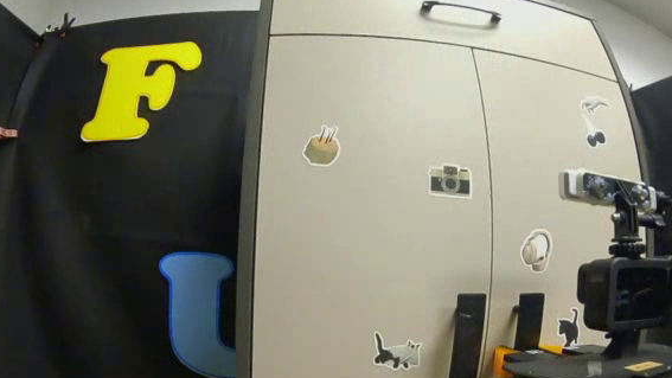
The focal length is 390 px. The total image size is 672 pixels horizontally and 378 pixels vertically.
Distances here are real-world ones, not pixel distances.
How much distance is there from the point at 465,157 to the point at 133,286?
2.337 ft

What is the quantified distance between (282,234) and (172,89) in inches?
25.71

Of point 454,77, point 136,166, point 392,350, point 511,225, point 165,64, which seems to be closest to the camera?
point 392,350

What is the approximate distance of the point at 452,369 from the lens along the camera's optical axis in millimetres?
328

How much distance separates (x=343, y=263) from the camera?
38.2 cm

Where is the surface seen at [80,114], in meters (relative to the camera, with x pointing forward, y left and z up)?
(0.783, 0.626, 0.243)

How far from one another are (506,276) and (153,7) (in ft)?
3.891

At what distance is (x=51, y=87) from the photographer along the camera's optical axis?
0.788 metres

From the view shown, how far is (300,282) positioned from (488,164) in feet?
0.861

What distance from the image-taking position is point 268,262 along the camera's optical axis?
37.7cm

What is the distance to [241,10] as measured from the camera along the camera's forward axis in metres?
0.966

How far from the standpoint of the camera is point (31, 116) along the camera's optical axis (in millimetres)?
753

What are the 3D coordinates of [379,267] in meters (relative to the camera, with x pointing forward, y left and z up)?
(0.383, -0.047, -0.091)

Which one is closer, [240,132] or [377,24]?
[377,24]

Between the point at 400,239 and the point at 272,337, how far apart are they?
0.178m

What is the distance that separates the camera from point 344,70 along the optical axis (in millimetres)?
435

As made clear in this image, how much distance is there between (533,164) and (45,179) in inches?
38.64

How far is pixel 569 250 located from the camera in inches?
15.57

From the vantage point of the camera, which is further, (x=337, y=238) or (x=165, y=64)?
(x=165, y=64)

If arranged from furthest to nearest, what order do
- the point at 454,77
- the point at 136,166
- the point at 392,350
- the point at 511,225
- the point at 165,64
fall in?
the point at 165,64
the point at 136,166
the point at 454,77
the point at 511,225
the point at 392,350

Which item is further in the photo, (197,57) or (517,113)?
(197,57)

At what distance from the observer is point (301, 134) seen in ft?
1.353

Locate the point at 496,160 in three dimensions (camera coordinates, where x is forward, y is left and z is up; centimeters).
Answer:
(41.8, -18.7, 4.3)
